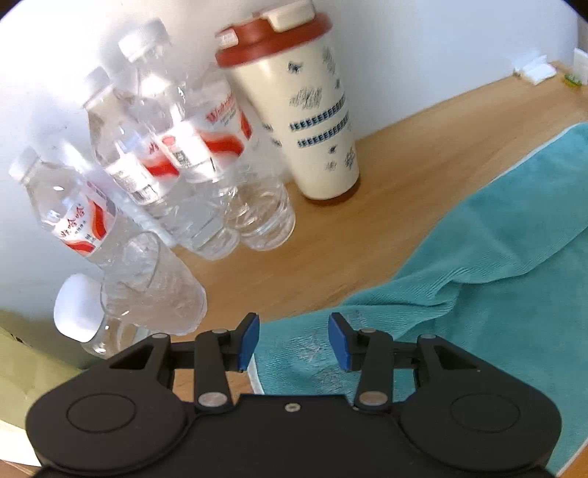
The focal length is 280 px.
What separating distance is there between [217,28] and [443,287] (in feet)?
0.904

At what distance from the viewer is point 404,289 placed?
0.574 ft

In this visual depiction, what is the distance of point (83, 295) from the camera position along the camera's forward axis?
0.655 ft

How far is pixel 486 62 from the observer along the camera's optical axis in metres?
0.254

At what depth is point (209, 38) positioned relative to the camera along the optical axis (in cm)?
17.3

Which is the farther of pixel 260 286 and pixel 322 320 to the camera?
pixel 260 286

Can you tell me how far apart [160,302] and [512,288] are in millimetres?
289

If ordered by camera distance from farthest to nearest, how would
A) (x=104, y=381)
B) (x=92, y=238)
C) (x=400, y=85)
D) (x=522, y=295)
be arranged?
(x=400, y=85) > (x=92, y=238) > (x=522, y=295) > (x=104, y=381)

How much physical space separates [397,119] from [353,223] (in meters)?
0.172

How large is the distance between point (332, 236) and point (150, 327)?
194mm

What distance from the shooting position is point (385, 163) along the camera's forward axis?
27.7cm

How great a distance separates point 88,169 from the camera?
217 millimetres

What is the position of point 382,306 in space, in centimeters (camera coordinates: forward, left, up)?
(17.7, -5.9, -3.7)

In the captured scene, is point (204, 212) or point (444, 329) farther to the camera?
point (204, 212)

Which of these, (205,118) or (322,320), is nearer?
(205,118)

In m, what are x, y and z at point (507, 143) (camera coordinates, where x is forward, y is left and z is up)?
(0.225, -0.243, 0.124)

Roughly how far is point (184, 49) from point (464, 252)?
0.277m

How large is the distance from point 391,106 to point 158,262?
0.311 meters

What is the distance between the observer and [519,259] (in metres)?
0.148

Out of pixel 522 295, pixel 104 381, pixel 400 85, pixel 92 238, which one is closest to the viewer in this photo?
pixel 104 381

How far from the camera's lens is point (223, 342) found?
0.096m

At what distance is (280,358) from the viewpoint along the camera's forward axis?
0.196m

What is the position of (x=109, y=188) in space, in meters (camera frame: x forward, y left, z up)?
(0.241, 0.202, 0.069)
